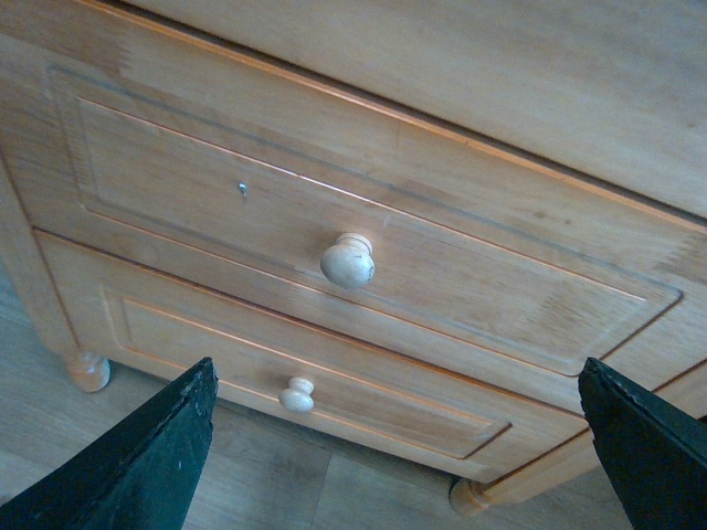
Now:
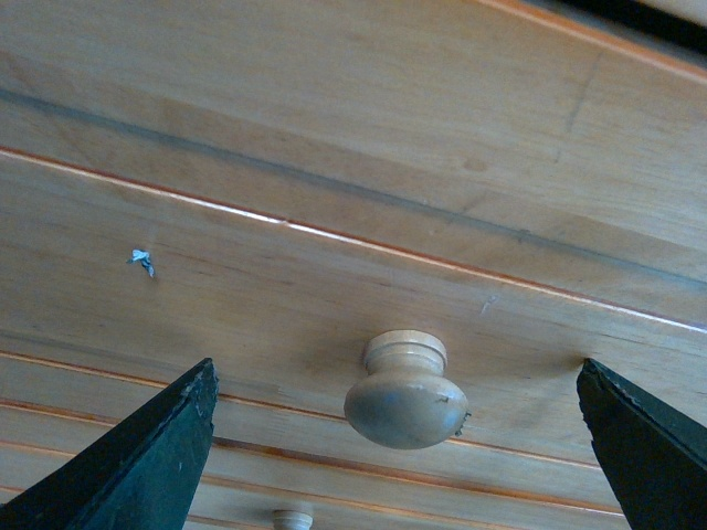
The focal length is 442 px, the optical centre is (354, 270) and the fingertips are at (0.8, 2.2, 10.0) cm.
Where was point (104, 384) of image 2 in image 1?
[207, 260]
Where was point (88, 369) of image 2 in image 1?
[203, 250]
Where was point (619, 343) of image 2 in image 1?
[449, 247]
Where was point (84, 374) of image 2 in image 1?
[200, 253]
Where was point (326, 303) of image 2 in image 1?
[317, 215]
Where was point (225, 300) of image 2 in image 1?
[274, 212]
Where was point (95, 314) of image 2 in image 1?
[216, 216]
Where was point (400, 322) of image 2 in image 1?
[349, 228]
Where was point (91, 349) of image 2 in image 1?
[209, 237]
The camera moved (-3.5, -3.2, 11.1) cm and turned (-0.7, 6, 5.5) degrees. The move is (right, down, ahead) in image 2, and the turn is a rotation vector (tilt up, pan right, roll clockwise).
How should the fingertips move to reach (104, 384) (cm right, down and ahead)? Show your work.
Same point in image 1: (207, 260)
Lens distortion: small
Without the rotation = (207, 260) rotated by (0.7, -6, -5.5) degrees = (153, 271)
Disparity in y = 271 - 384 = -113 px
Pixels from centre = 271 - 270 = 1 px
Depth = (focal length · move down - pixels from centre · move ahead) / disparity = (442 · (-3.2) - 1 · 11.1) / (-113) = (-1414.4 - 11.1) / (-113) = -1425.5 / (-113) = 12.6 cm
Right of the camera = (x - centre x) · depth / focal length = (104 - 354) · 12.6 / 442 = -7.1 cm
Down from the camera = (y - centre y) · depth / focal length = (384 - 270) · 12.6 / 442 = 3.2 cm
Offset = (right, down, depth) - fingertips = (-7.1, 3.2, 12.6) - (0.8, 2.2, 10.0) = (-7.9, 1.0, 2.6) cm
Between the fingers? no
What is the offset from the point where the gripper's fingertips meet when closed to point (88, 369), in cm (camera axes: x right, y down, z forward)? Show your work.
Same point in image 1: (203, 250)
Lens distortion: small
Without the rotation = (203, 250) rotated by (0.7, -6, -5.5) degrees = (148, 261)
Disparity in y = 261 - 369 = -108 px
Pixels from centre = 261 - 270 = -9 px
Depth = (focal length · move down - pixels from centre · move ahead) / disparity = (442 · (-3.2) - (-9) · 11.1) / (-108) = (-1414.4 - (-99.9)) / (-108) = -1314.5 / (-108) = 12.2 cm
Right of the camera = (x - centre x) · depth / focal length = (88 - 354) · 12.2 / 442 = -7.3 cm
Down from the camera = (y - centre y) · depth / focal length = (369 - 270) · 12.2 / 442 = 2.7 cm
Offset = (right, down, depth) - fingertips = (-7.3, 2.7, 12.2) - (0.8, 2.2, 10.0) = (-8.1, 0.5, 2.2) cm
Between the fingers? no
